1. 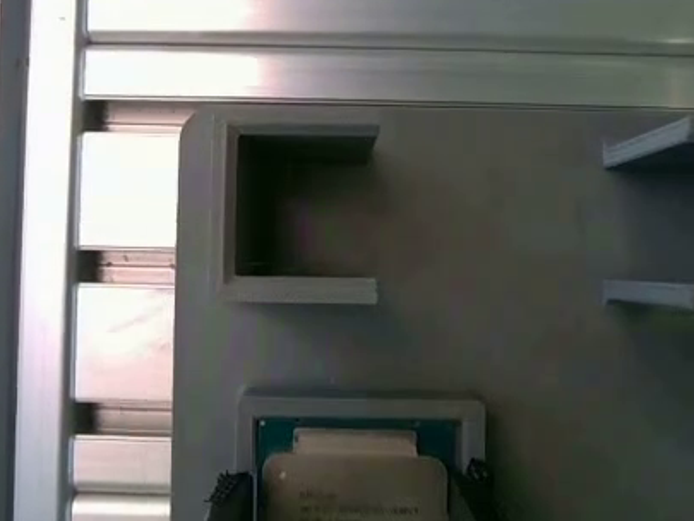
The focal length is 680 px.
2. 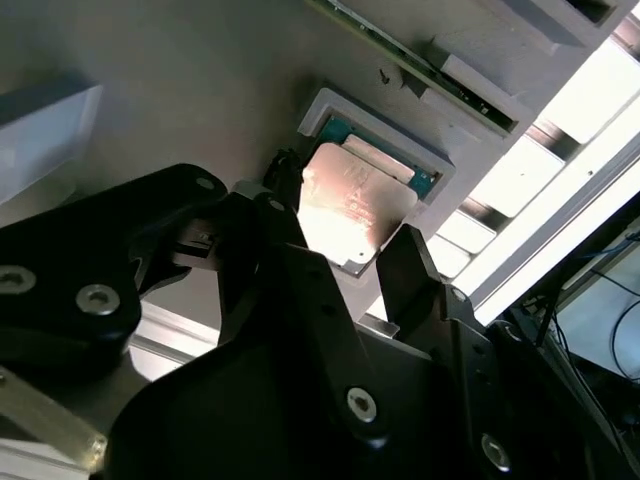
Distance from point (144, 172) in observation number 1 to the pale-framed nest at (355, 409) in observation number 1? 8.1 cm.
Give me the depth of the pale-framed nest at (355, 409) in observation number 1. 15.9 cm.
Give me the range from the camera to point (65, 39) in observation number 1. 17.2 cm.
